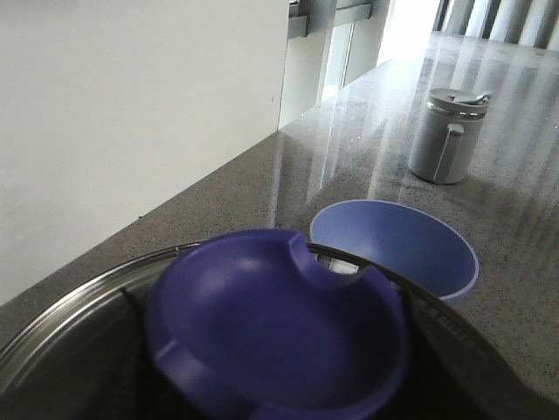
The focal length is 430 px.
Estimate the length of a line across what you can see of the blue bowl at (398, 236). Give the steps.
True span ≈ 14.6 cm
Edges: (326, 207), (477, 276)
Span in the image = sqrt((477 - 326)^2 + (276 - 207)^2) = 166 px
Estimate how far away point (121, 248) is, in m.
0.441
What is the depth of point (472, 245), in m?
0.514
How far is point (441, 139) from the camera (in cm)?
60.8
